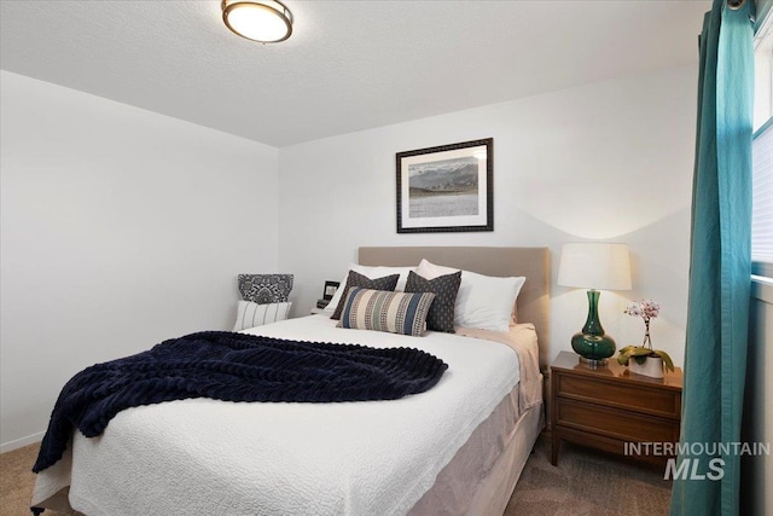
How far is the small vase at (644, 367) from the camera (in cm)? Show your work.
Endpoints: (628, 367), (663, 367)
Real span ≈ 19.7 cm
Span in the image = 663 - 628 = 35 px
Focal length ≈ 360 px
Depth = focal length × real span / span in the image = 360 × 19.7 / 35 = 202.6 cm
